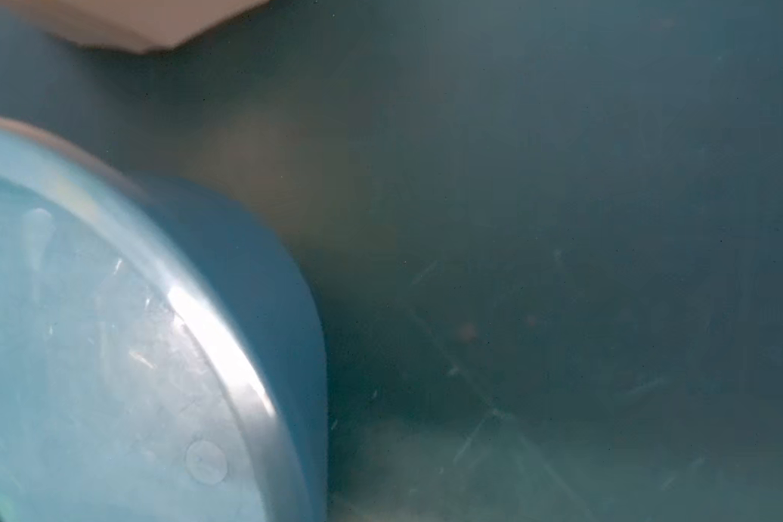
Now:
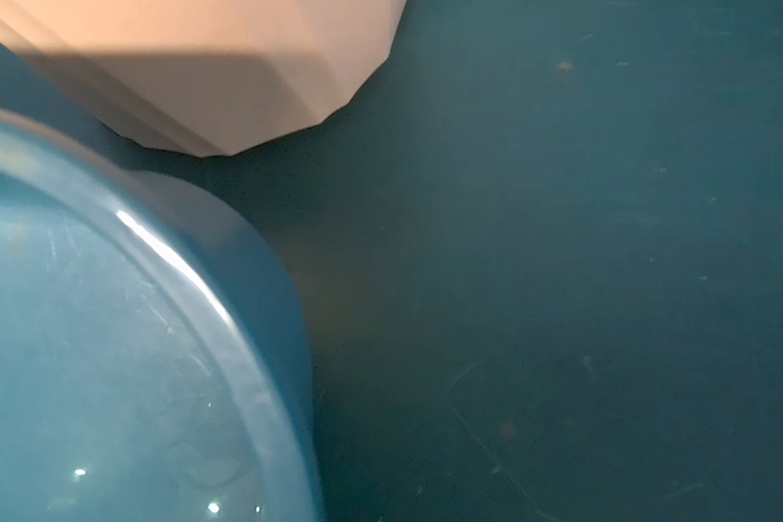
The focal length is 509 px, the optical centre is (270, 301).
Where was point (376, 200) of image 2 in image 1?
[334, 85]
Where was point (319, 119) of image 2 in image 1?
out of view
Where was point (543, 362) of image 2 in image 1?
[509, 257]
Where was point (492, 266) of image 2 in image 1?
[459, 153]
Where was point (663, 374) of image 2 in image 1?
[639, 263]
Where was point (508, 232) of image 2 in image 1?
[479, 112]
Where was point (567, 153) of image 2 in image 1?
[553, 9]
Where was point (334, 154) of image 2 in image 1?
[287, 34]
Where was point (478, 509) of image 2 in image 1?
[434, 409]
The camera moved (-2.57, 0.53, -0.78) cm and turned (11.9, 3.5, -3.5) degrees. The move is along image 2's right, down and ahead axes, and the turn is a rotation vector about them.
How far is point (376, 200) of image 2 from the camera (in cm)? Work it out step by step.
Match in image 1: (334, 85)
Lens distortion: small, but non-square pixels can throw off triangulation
Depth: about 18.6 cm
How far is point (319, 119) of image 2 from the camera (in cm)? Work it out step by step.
Match in image 1: out of view, so can't triangulate
Depth: about 18.6 cm
